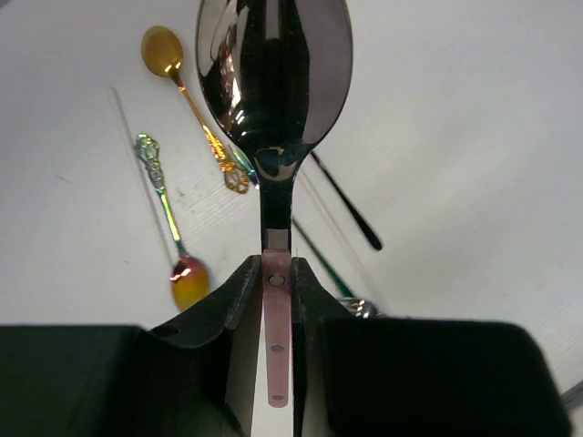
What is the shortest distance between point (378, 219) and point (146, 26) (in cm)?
32.6

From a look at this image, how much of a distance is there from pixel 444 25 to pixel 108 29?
1.178 feet

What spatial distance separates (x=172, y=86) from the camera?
382 mm

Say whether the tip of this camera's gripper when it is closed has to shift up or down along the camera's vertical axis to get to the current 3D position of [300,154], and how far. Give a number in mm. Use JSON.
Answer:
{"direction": "up", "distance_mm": 39}

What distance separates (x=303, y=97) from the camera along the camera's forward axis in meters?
0.105

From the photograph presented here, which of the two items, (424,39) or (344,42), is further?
(424,39)

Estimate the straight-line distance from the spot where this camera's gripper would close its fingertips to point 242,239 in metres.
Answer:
0.239

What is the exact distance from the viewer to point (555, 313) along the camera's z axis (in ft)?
1.218

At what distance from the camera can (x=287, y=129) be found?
4.30 inches

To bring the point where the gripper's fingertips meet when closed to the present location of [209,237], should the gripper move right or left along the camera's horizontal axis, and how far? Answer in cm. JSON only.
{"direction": "left", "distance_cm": 7.9}

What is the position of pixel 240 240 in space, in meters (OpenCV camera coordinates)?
(-0.052, 0.018, 0.384)

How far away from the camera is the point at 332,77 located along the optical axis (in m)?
0.103

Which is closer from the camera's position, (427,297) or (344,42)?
(344,42)

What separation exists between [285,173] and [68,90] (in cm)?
38.5

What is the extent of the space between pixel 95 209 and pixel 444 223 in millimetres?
379

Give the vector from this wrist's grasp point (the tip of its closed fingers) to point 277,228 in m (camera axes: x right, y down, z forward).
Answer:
(0.002, -0.015, -0.020)

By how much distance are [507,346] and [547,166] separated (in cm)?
42.3

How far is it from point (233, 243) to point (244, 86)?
293mm

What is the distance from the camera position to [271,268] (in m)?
0.135

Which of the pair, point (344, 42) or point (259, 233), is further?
point (259, 233)

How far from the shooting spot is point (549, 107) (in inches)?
14.38

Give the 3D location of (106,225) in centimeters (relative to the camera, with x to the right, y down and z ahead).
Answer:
(-20.1, 0.1, 39.0)

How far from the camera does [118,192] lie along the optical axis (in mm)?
389

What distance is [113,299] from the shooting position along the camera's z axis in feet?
1.288

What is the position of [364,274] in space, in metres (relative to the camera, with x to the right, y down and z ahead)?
(0.081, 0.054, 0.379)
